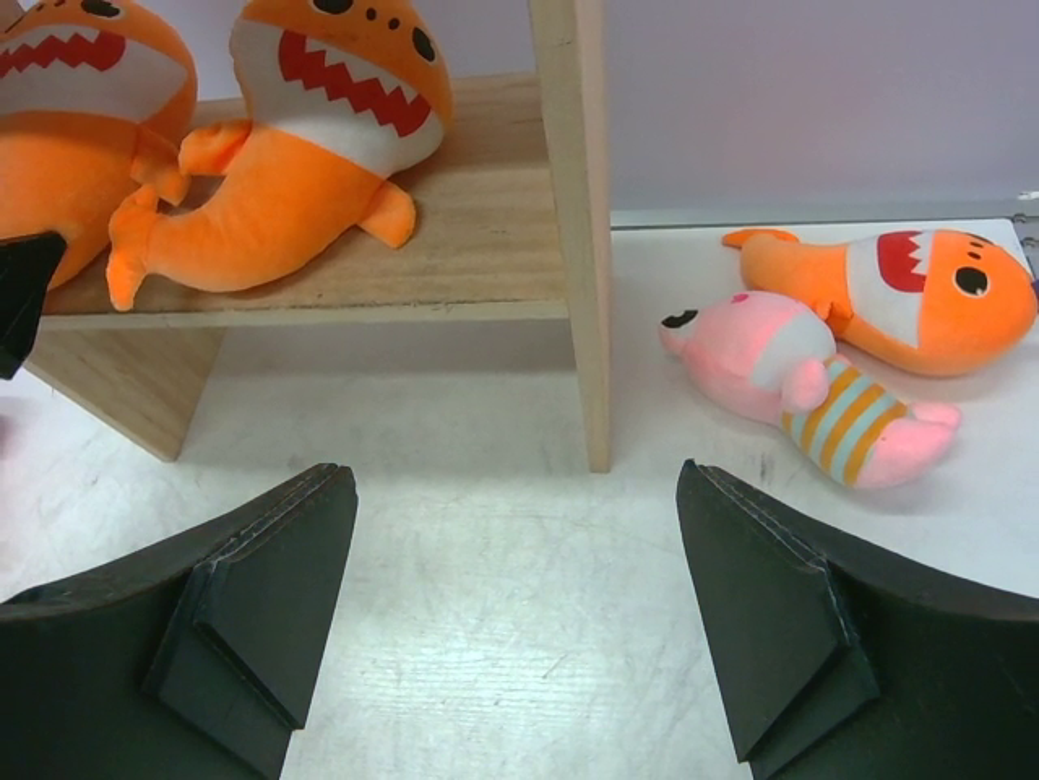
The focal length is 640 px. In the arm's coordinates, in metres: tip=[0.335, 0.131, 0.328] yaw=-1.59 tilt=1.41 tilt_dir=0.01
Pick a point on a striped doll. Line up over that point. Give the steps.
Striped doll: pixel (758, 353)
Where the gripper would land: (599, 665)
Gap right in the picture ≈ 0.125 m
Gap up in the picture ≈ 0.185 m
Picture right, in the arm's axes = (cos(yaw), sin(yaw)) = (cos(-1.59), sin(-1.59)) = (-0.019, -1.000)
Picture up, in the arm's axes = (-sin(yaw), cos(yaw)) = (1.000, -0.019)
Move = gap right × picture right + gap up × picture up = 0.125 × (-0.019, -1.000) + 0.185 × (1.000, -0.019) = (0.183, -0.129) m
New position = tip + move = (0.335, 0.131) + (0.183, -0.129) = (0.518, 0.002) m
Distance to move = √(0.183² + (-0.129)²) = 0.224 m
Lined up already (within 0.02 m)? 0.224 ≥ 0.02, so no
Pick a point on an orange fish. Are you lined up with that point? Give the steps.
Orange fish: pixel (935, 301)
Where the gripper would land: (599, 665)
Gap right in the picture ≈ 0.248 m
Gap up in the picture ≈ 0.213 m
Picture right, in the arm's axes = (cos(yaw), sin(yaw)) = (cos(-1.59), sin(-1.59)) = (-0.019, -1.000)
Picture up, in the arm's axes = (-sin(yaw), cos(yaw)) = (1.000, -0.019)
Move = gap right × picture right + gap up × picture up = 0.248 × (-0.019, -1.000) + 0.213 × (1.000, -0.019) = (0.208, -0.252) m
New position = tip + move = (0.335, 0.131) + (0.208, -0.252) = (0.543, -0.121) m
Distance to move = √(0.208² + (-0.252)²) = 0.327 m
Lined up (within 0.02 m)? 0.327 ≥ 0.02, so no
